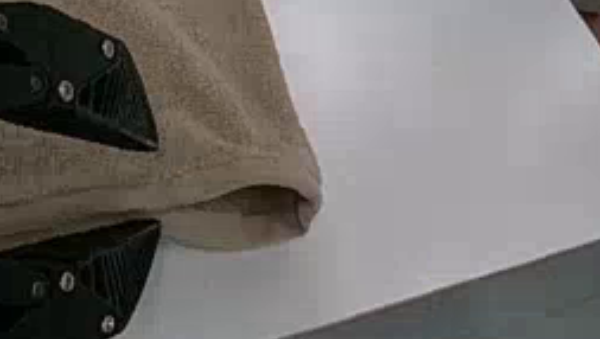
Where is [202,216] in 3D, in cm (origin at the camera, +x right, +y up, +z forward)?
(-4.2, -2.1, 22.7)

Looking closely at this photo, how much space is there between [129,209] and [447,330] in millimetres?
1189

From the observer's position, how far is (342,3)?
1.174 ft

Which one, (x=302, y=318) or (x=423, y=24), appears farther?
(x=423, y=24)

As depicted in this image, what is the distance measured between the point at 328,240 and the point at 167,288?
81 mm

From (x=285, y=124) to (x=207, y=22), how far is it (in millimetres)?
72

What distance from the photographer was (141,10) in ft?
0.821

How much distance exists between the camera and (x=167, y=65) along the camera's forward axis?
9.61 inches

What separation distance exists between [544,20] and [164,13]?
379mm

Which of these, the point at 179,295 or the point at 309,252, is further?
the point at 309,252

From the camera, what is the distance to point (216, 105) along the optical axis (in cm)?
24.1

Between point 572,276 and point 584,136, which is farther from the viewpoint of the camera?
point 572,276

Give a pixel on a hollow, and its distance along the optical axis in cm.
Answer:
(264, 197), 24.1 cm

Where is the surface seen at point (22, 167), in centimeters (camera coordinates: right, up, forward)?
(-10.5, 0.1, 20.3)

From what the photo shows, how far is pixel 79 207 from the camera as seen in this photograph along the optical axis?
0.206m

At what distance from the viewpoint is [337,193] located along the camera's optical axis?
10.71 inches

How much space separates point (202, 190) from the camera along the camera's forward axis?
22.1 cm

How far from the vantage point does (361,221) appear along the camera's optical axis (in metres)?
0.269
